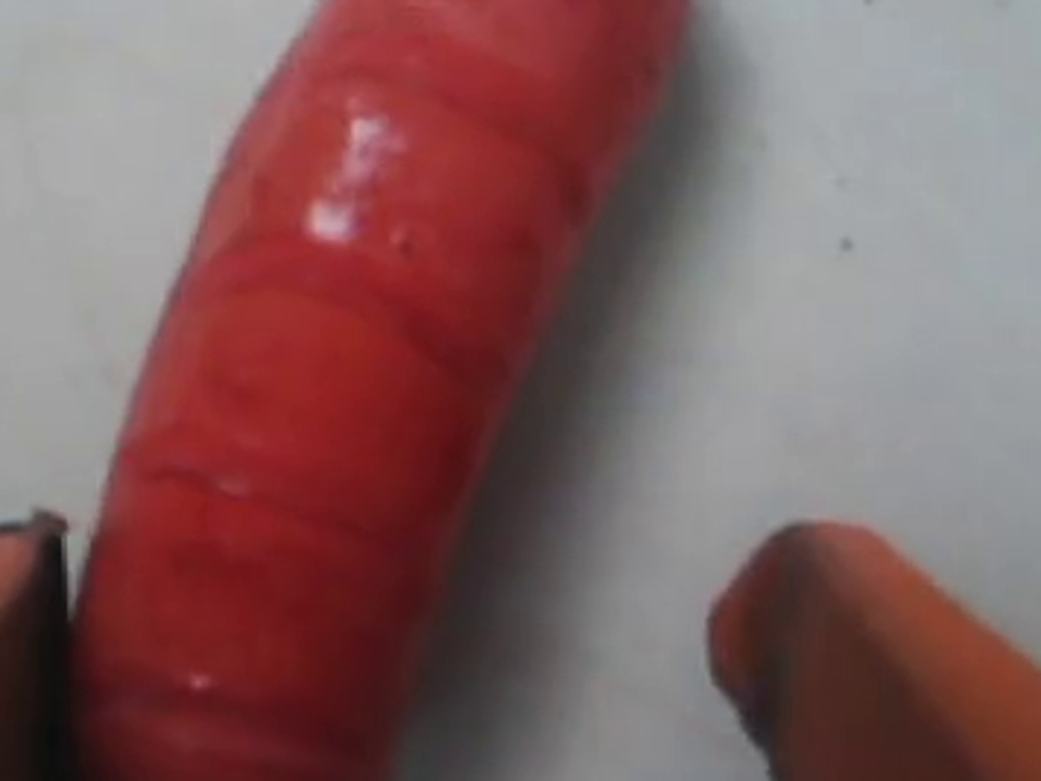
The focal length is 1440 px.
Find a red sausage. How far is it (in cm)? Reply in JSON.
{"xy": [419, 168], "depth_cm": 10.2}
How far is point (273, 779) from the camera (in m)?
0.10
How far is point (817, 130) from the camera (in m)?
0.13
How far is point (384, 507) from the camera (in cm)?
10.0
